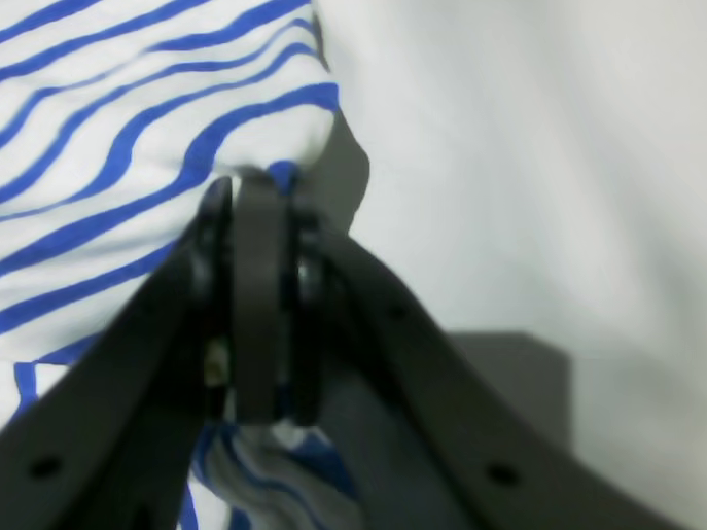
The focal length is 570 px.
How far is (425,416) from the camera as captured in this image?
67 millimetres

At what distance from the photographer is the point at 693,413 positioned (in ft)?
0.468

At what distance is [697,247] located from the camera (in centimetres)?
14.5

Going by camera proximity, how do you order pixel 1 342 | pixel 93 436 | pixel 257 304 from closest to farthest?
pixel 93 436
pixel 257 304
pixel 1 342

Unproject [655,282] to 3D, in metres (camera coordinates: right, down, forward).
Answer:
(0.070, 0.004, 0.146)

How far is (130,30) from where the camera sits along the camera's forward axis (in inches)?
5.56

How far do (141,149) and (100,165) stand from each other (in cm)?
1.3

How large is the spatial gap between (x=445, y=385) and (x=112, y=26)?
5.04 inches

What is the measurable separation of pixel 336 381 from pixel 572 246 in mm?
82

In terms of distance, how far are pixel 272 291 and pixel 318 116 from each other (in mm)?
52

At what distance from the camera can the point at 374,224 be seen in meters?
0.152

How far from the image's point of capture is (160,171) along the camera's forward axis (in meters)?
0.135

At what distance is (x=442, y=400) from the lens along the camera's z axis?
0.069 m

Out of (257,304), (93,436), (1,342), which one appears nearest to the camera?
(93,436)

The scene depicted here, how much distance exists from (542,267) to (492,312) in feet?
0.054

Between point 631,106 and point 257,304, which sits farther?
point 631,106

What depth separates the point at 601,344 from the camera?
146 mm

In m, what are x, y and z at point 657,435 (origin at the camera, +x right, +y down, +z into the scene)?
(0.070, 0.040, 0.143)

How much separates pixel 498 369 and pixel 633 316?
0.034m

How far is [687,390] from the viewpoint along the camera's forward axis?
0.143 m

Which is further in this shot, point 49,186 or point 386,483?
point 49,186

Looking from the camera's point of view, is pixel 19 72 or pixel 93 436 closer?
pixel 93 436

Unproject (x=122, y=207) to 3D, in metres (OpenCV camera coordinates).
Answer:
(-0.059, -0.015, 0.137)
